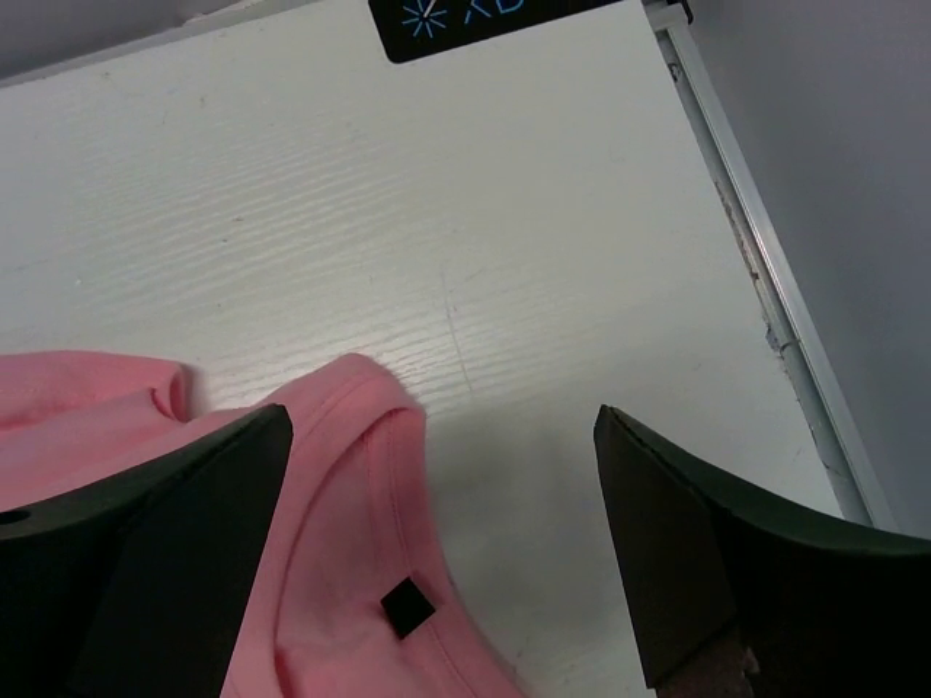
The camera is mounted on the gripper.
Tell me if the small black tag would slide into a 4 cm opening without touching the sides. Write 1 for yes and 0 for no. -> 1
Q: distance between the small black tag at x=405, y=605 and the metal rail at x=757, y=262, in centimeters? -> As the crow flies, the small black tag to the metal rail is 20.2 cm.
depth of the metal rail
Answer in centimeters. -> The distance from the camera to the metal rail is 24.4 cm.
